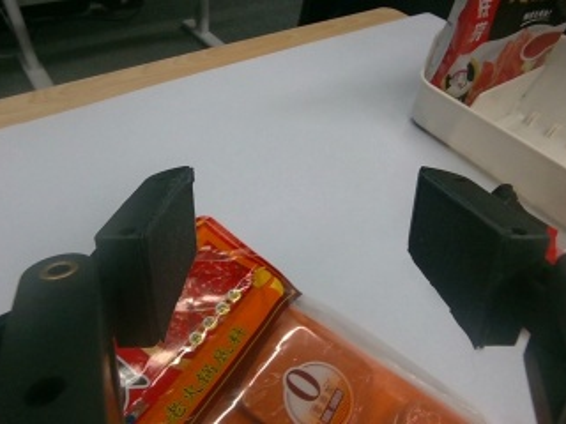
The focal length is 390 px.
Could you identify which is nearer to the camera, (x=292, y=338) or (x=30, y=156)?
(x=292, y=338)

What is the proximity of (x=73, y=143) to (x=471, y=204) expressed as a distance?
32.8 centimetres

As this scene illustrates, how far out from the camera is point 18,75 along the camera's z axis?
1.508 m

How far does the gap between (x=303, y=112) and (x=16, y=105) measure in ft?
0.936

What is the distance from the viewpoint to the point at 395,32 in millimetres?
571

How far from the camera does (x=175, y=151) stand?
1.094 ft

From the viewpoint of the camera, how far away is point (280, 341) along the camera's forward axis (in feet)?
0.705

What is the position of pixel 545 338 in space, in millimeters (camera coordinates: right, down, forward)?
(48, 23, 69)

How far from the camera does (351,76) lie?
0.463m

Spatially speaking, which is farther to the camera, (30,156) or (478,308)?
(30,156)

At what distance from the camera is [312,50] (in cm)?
49.6

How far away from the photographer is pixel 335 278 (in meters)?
0.269

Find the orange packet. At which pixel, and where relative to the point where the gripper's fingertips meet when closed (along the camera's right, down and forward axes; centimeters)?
[260,352], offset (-1.6, 8.1, 10.2)

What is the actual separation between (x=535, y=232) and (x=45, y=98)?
444 millimetres

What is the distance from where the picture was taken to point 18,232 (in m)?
0.258

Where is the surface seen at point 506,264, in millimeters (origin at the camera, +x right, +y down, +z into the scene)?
(44, 10, 75)

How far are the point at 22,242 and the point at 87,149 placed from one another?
3.96 inches

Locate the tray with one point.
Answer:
(559, 151)
